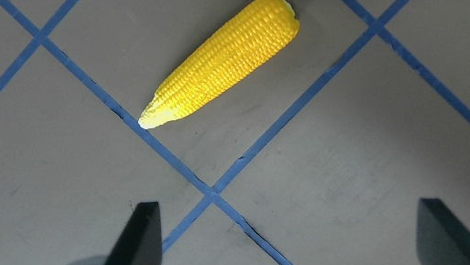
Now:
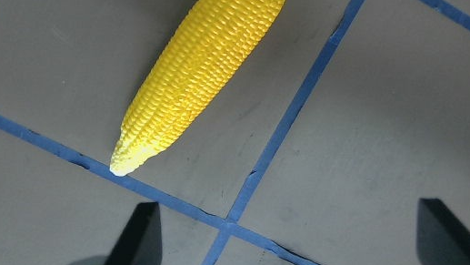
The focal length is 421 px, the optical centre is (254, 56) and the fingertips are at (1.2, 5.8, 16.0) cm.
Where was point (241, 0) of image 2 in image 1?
[263, 24]
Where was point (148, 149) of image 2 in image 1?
[169, 114]
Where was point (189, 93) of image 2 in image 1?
[209, 81]
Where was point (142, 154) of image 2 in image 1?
[164, 116]
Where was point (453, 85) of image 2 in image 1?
[416, 133]
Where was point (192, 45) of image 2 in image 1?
[220, 47]
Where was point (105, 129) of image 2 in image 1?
[143, 93]
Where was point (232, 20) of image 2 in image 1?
[253, 36]
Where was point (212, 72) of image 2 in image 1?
[229, 70]
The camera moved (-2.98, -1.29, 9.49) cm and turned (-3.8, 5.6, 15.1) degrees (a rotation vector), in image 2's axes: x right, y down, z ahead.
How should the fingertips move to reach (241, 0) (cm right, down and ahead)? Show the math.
Match in image 1: (263, 24)
Lens distortion: small
Without the rotation = (263, 24) rotated by (3.8, -5.6, -15.1) degrees = (210, 0)
Disparity in x = 210 - 241 = -31 px
Pixels from centre = 210 - 254 = -44 px
Depth = (focal length * move right - pixels from centre * move ahead) / disparity = (421 * (-2.98) - (-44) * 9.49) / (-31) = (-1254.58 - (-417.56)) / (-31) = -837.02 / (-31) = 27.0 cm
Right of the camera = (x - centre x) * depth / focal length = (241 - 254) * 27.0 / 421 = -0.8 cm
Down from the camera = (y - centre y) * depth / focal length = (0 - 56) * 27.0 / 421 = -3.6 cm
From the fingertips = (right, down, depth) - fingertips = (-0.8, -3.6, 27.0) - (1.2, 5.8, 16.0) = (-2.0, -9.4, 11.0) cm
Would closing now pinch that exact spot? no
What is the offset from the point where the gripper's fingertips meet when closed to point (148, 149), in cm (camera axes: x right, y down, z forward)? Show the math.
Match in image 1: (169, 114)
Lens distortion: small
Without the rotation = (169, 114) rotated by (3.8, -5.6, -15.1) degrees = (141, 113)
Disparity in y = 113 - 149 = -36 px
Pixels from centre = 113 - 56 = 57 px
Depth = (focal length * move down - pixels from centre * move ahead) / disparity = (421 * (-1.29) - 57 * 9.49) / (-36) = (-543.09 - 540.93) / (-36) = -1084.02 / (-36) = 30.1 cm
Right of the camera = (x - centre x) * depth / focal length = (148 - 254) * 30.1 / 421 = -7.6 cm
Down from the camera = (y - centre y) * depth / focal length = (149 - 56) * 30.1 / 421 = 6.6 cm
From the fingertips = (right, down, depth) - fingertips = (-7.6, 6.6, 30.1) - (1.2, 5.8, 16.0) = (-8.8, 0.8, 14.1) cm
Would closing now pinch that exact spot? no
